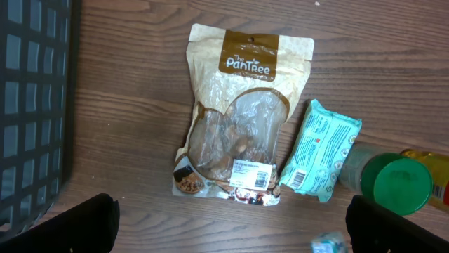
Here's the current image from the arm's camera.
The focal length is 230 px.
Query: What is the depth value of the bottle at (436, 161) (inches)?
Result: ~11.0 in
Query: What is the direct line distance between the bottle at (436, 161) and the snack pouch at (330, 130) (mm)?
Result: ~133 mm
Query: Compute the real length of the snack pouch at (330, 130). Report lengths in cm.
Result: ~11.9 cm
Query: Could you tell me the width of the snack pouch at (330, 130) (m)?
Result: ~0.070 m
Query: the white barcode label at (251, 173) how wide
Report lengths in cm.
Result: ~4.8 cm
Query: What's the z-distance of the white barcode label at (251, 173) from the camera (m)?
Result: ~0.284 m
